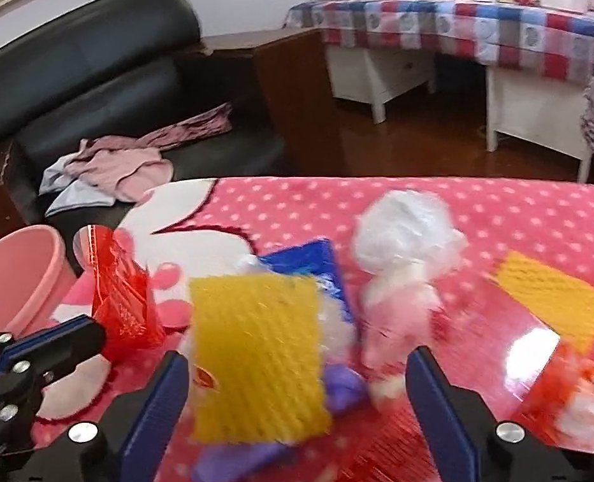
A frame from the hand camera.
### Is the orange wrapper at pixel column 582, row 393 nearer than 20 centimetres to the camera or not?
yes

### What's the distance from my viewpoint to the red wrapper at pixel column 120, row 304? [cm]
Its depth is about 19 centimetres.

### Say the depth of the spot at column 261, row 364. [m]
Maybe 0.16 metres.

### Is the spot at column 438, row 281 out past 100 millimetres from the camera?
yes

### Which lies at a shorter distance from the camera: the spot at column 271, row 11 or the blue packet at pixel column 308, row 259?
The blue packet at pixel column 308, row 259 is nearer the lens.

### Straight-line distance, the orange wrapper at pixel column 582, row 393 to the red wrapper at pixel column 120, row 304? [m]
approx 0.22 metres

